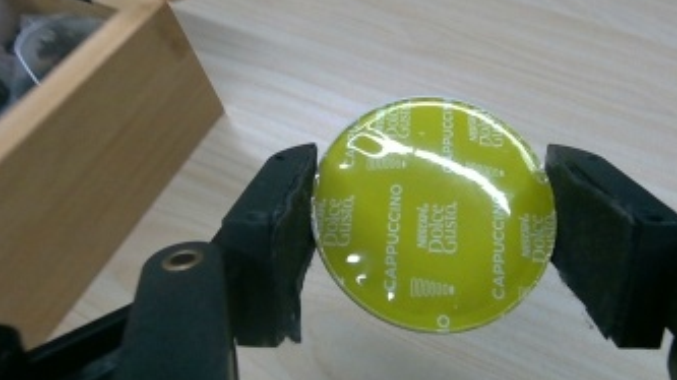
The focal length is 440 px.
(1) How far should the jaws open to grab the Dolce Gusto Cappuccino capsule (inches)?
Solution: around 1.8 inches
(2) i need the depth for the Dolce Gusto Cappuccino capsule
(Unit: inches)
Solution: around 3.3 inches
